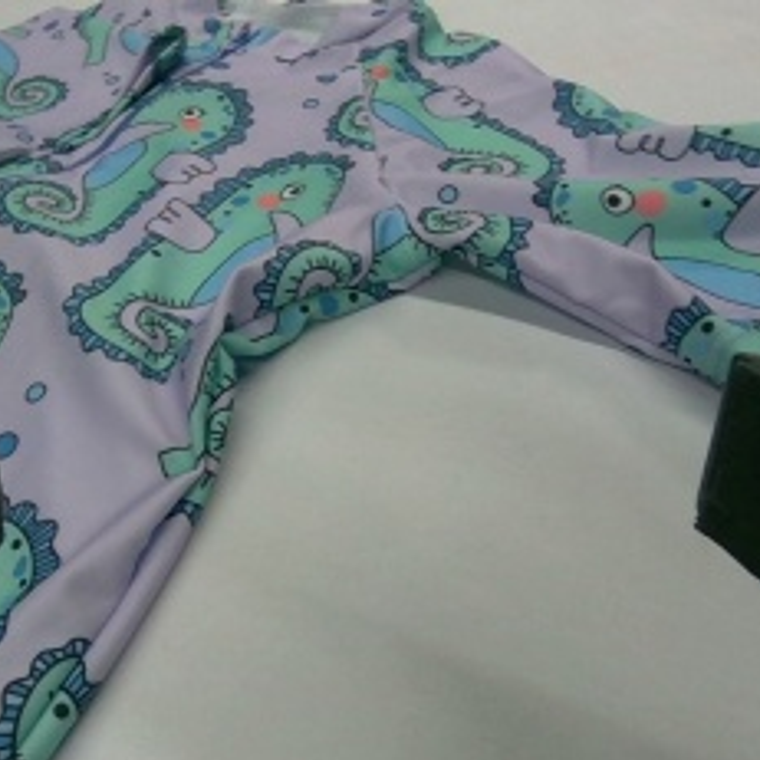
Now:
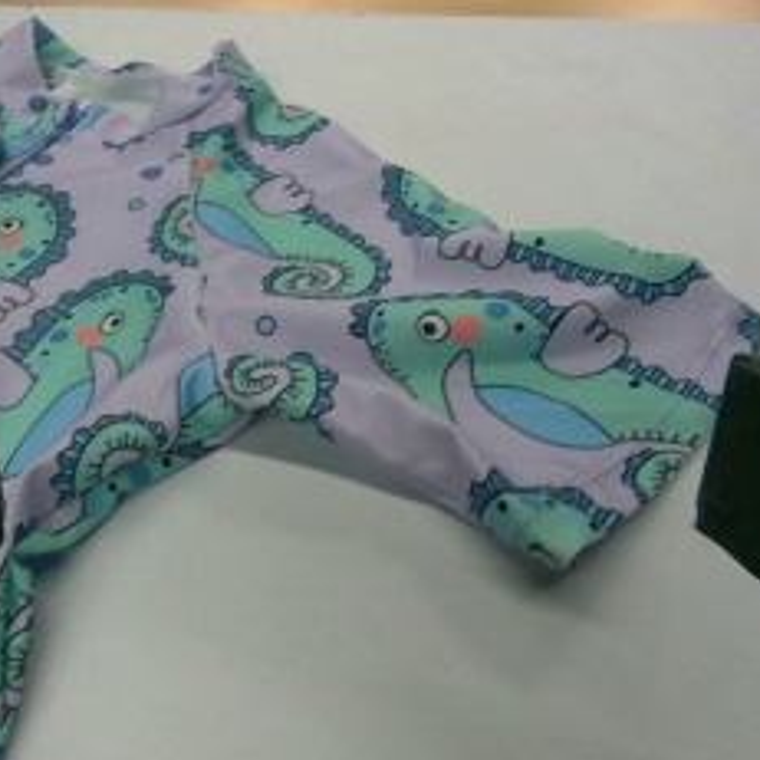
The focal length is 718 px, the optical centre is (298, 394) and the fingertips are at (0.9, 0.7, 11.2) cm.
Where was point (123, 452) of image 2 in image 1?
[322, 272]
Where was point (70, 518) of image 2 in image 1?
[265, 330]
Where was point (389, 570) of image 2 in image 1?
[578, 396]
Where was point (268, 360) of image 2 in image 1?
[459, 210]
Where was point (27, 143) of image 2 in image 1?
[205, 53]
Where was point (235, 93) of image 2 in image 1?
[408, 16]
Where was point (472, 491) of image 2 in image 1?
[671, 320]
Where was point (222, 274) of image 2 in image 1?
[400, 156]
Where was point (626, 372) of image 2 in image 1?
out of view
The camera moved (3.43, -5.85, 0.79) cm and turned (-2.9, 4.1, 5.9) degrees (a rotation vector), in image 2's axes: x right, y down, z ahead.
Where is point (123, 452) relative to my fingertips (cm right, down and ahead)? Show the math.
Same point in image 1: (322, 272)
Lens distortion: small
With the camera's turn undone = (322, 272) rotated by (2.9, -4.1, -5.9) degrees = (256, 235)
Parallax in y = 235 - 452 = -217 px
Pixels from centre = 235 - 394 = -159 px
Depth = (focal length · move down - pixels from centre · move ahead) / parallax = (718 · (-5.85) - (-159) · 0.79) / (-217) = (-4200.3 - (-125.61)) / (-217) = -4074.69 / (-217) = 18.8 cm
Right of the camera = (x - centre x) · depth / focal length = (123 - 298) · 18.8 / 718 = -4.6 cm
Down from the camera = (y - centre y) · depth / focal length = (452 - 394) · 18.8 / 718 = 1.5 cm
From the fingertips = (right, down, depth) - fingertips = (-4.6, 1.5, 18.8) - (0.9, 0.7, 11.2) = (-5.5, 0.8, 7.6) cm
Is that point where the fingertips would close? no
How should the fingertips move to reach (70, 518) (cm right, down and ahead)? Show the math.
Same point in image 1: (265, 330)
Lens distortion: small
With the camera's turn undone = (265, 330) rotated by (2.9, -4.1, -5.9) degrees = (205, 299)
Parallax in y = 299 - 518 = -219 px
Pixels from centre = 299 - 394 = -95 px
Depth = (focal length · move down - pixels from centre · move ahead) / parallax = (718 · (-5.85) - (-95) · 0.79) / (-219) = (-4200.3 - (-75.05)) / (-219) = -4125.25 / (-219) = 18.8 cm
Right of the camera = (x - centre x) · depth / focal length = (70 - 298) · 18.8 / 718 = -6.0 cm
Down from the camera = (y - centre y) · depth / focal length = (518 - 394) · 18.8 / 718 = 3.2 cm
From the fingertips = (right, down, depth) - fingertips = (-6.0, 3.2, 18.8) - (0.9, 0.7, 11.2) = (-6.9, 2.5, 7.6) cm
Is that point where the fingertips would close? no
